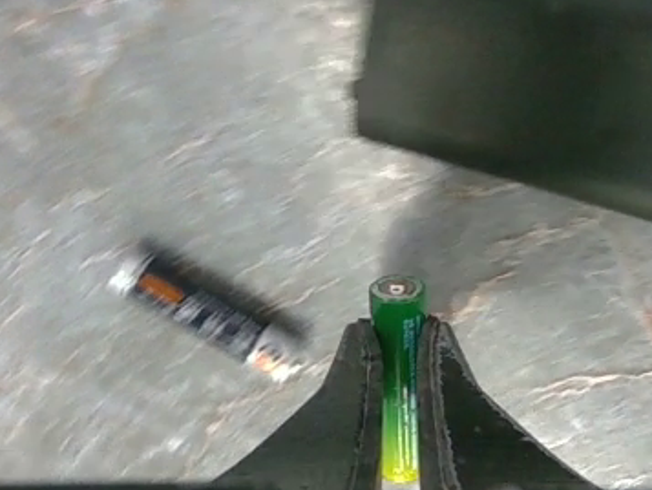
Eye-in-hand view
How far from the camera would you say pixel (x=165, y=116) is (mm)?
161 millimetres
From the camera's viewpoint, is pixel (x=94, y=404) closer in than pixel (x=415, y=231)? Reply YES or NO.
NO
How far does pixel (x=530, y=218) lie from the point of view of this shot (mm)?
149 millimetres
